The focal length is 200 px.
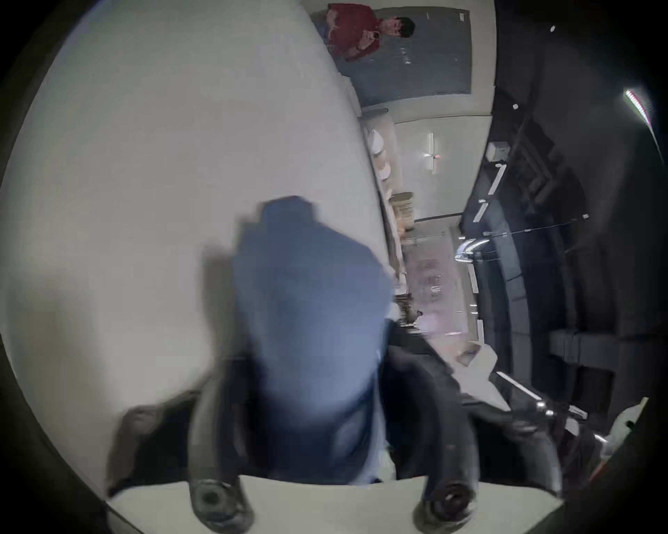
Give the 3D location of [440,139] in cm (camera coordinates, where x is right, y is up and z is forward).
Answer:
(189.9, 227.7, 271.5)

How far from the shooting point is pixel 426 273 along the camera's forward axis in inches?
261.42

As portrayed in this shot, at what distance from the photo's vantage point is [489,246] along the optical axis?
13.068 feet

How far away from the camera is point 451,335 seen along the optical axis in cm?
564.3

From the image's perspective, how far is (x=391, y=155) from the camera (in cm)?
297.2

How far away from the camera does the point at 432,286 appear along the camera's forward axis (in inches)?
253.18

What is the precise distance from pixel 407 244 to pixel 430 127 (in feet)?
16.57

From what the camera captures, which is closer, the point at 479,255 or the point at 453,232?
the point at 479,255

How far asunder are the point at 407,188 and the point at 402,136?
1.52 m

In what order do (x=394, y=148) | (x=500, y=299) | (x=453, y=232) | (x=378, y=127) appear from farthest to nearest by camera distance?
(x=453, y=232), (x=500, y=299), (x=394, y=148), (x=378, y=127)

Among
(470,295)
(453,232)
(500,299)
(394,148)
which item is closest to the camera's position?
(394,148)

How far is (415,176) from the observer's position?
12.228ft

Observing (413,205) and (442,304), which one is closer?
(413,205)

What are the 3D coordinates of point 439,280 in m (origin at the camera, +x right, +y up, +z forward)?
(3.666, -0.427, 6.299)

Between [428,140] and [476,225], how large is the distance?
9.606 ft

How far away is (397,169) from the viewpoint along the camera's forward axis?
3.34 m

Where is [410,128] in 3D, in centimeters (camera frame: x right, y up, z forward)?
(125.8, 229.7, 259.5)

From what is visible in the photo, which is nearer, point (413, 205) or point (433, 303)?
point (413, 205)

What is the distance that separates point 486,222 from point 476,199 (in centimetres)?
68.8

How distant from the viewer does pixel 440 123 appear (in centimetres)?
239.4

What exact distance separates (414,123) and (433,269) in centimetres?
515.4

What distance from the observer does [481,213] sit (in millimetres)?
3696

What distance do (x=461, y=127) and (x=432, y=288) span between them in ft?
17.32
